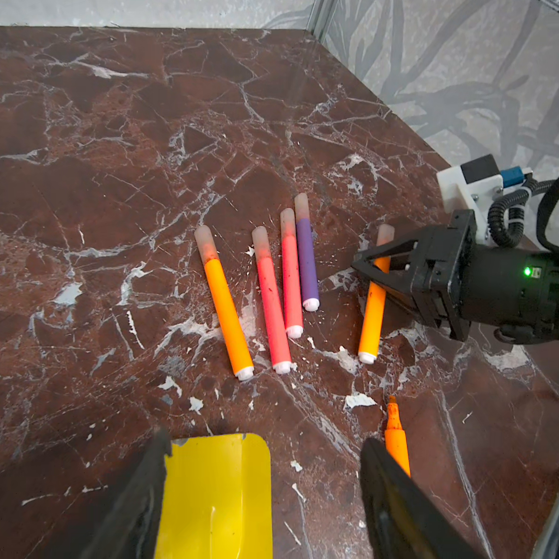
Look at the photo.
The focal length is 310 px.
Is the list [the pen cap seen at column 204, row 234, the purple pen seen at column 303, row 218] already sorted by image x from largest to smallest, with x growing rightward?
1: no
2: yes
1
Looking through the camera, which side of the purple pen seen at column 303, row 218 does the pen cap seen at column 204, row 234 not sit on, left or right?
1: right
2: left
1
